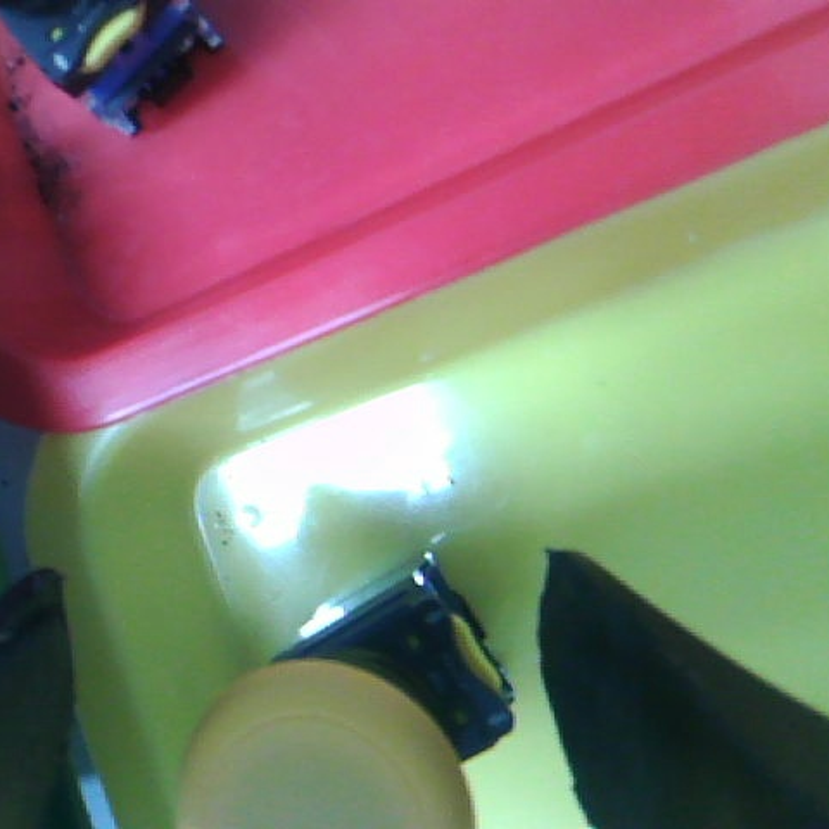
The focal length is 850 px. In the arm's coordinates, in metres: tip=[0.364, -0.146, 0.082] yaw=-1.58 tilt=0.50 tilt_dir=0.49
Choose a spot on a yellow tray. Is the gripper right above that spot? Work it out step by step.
Yellow tray: pixel (631, 396)
Going straight down, the gripper lands at: (319, 628)
Error right in the picture ≈ 0.049 m
Error up in the picture ≈ 0.033 m
Picture right, in the arm's axes = (cos(yaw), sin(yaw)) = (cos(-1.58), sin(-1.58)) = (-0.009, -1.000)
Picture up, in the arm's axes = (-sin(yaw), cos(yaw)) = (1.000, -0.009)
Move = error right × picture right + error up × picture up = 0.049 × (-0.009, -1.000) + 0.033 × (1.000, -0.009) = (0.033, -0.049) m
Goal = tip + move = (0.364, -0.146) + (0.033, -0.049) = (0.397, -0.195) m
Distance to move = √(0.033² + (-0.049)²) = 0.059 m
Lined up (within 0.02 m)? 0.059 ≥ 0.02, so no
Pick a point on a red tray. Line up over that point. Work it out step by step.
Red tray: pixel (368, 151)
Going straight down, the gripper lands at: (319, 628)
Error right in the picture ≈ -0.002 m
Error up in the picture ≈ 0.088 m
Picture right, in the arm's axes = (cos(yaw), sin(yaw)) = (cos(-1.58), sin(-1.58)) = (-0.009, -1.000)
Picture up, in the arm's axes = (-sin(yaw), cos(yaw)) = (1.000, -0.009)
Move = error right × picture right + error up × picture up = -0.002 × (-0.009, -1.000) + 0.088 × (1.000, -0.009) = (0.088, 0.001) m
Goal = tip + move = (0.364, -0.146) + (0.088, 0.001) = (0.452, -0.145) m
Distance to move = √(0.088² + 0.001²) = 0.088 m
Lined up before moving (within 0.02 m)? 0.088 ≥ 0.02, so no
